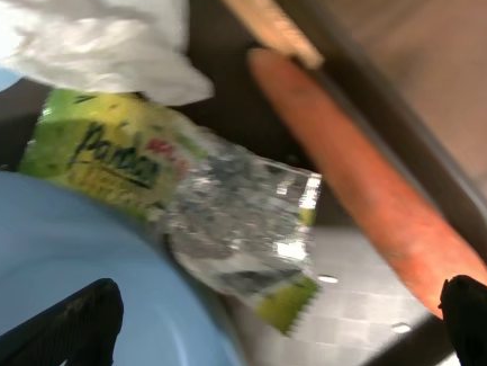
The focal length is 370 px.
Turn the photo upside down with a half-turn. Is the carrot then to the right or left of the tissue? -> Left.
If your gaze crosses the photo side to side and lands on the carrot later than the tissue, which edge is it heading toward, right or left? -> Right.
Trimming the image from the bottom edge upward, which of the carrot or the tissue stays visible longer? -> The tissue.
